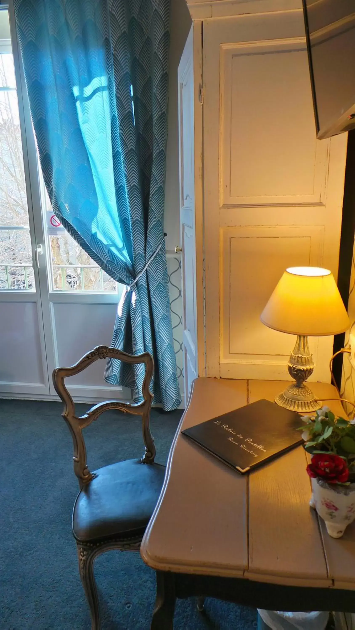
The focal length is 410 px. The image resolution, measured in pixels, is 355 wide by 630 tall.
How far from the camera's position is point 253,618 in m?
1.44

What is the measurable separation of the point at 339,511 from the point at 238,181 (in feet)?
3.32

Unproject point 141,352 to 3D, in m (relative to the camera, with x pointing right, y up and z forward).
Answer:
(-0.23, -0.23, 2.58)

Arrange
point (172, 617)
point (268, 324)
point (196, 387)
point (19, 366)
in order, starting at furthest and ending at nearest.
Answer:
point (19, 366), point (196, 387), point (268, 324), point (172, 617)

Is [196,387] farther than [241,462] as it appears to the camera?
Yes

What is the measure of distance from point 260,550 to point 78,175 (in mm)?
2261

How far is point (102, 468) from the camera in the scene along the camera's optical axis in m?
1.60

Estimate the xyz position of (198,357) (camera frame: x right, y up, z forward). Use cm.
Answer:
(8, -16, 158)

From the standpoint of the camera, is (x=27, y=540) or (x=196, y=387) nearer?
(x=196, y=387)

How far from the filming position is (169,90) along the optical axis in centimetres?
239

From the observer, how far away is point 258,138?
134cm

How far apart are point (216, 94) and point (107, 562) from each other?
5.93 feet

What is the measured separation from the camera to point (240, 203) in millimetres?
1385

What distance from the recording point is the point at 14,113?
8.61 ft

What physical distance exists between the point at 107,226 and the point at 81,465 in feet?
5.01

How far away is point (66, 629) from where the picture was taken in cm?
141

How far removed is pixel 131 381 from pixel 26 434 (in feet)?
2.39

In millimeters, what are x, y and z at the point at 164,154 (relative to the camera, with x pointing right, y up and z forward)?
(-76, 940, 2418)

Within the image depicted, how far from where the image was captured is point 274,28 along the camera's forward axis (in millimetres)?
1241

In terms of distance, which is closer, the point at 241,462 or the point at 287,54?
the point at 241,462

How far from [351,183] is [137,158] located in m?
1.40

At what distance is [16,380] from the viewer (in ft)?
10.0

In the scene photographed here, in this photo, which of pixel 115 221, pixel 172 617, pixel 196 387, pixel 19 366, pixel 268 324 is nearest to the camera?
pixel 172 617
